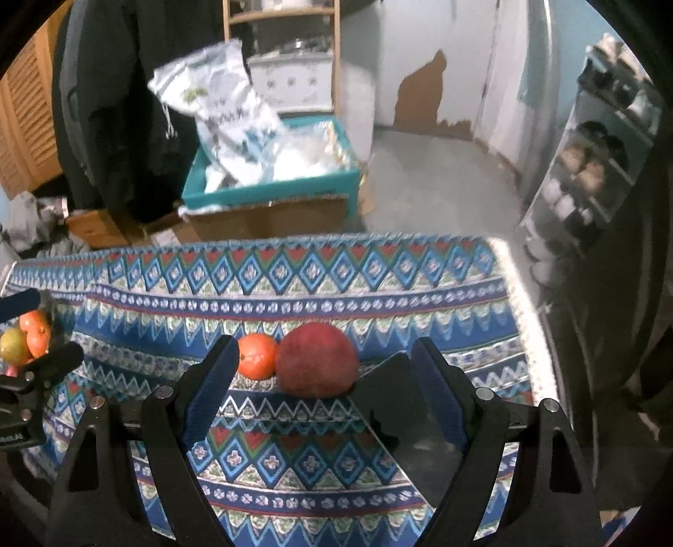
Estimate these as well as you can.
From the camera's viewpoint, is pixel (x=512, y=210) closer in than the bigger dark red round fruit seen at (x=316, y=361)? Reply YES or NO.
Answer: NO
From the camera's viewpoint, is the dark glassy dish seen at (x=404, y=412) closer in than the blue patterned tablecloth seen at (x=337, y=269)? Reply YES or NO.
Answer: YES
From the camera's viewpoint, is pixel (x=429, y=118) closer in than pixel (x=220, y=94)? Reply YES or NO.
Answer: NO
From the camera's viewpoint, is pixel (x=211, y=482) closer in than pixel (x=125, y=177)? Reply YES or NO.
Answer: YES
